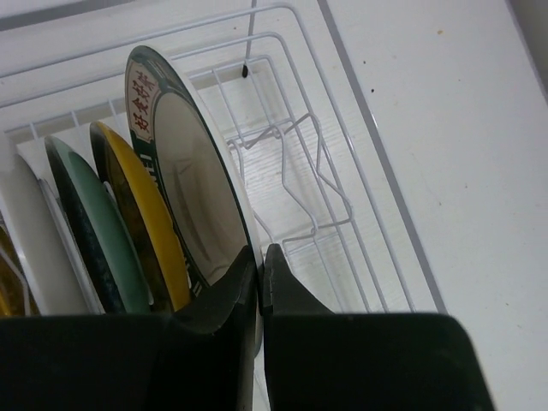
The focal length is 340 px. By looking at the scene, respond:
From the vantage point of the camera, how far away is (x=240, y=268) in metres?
0.112

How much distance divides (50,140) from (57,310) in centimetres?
9.8

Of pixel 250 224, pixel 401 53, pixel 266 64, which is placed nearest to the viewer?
pixel 250 224

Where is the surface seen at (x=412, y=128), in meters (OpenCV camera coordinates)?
(0.141, -0.082, 0.349)

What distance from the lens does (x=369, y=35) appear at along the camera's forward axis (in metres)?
0.348

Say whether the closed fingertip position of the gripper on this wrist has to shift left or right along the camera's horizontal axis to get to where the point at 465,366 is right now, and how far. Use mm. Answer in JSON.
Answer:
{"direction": "right", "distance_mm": 23}

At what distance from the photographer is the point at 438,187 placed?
0.350 meters

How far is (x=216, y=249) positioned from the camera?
19.7 cm

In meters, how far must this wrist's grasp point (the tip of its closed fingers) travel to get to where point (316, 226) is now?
0.175

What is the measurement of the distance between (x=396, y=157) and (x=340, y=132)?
0.065 m

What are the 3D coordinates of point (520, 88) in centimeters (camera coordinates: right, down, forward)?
(27.8, -13.6, 38.0)

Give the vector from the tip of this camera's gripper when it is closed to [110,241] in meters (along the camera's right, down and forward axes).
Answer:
(-0.071, -0.004, 0.006)

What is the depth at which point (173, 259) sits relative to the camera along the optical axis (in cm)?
16.4

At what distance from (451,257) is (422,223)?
48 mm

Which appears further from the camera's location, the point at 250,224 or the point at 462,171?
the point at 462,171

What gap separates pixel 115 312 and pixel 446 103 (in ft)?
1.200

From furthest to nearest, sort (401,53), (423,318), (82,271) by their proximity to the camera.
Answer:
(401,53), (82,271), (423,318)

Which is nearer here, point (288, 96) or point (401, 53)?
point (288, 96)

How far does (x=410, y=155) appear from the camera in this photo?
1.137 feet

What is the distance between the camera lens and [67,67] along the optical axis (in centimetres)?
28.7

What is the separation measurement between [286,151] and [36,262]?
22.9 cm

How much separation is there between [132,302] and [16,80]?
243 millimetres

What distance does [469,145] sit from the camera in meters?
0.361

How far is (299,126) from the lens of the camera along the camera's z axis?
32.5cm

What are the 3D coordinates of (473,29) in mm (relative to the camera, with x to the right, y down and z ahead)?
(221, -199, 374)

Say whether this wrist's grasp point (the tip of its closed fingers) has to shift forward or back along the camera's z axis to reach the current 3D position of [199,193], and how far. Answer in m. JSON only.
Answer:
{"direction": "forward", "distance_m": 0.047}

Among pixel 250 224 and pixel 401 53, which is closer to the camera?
pixel 250 224
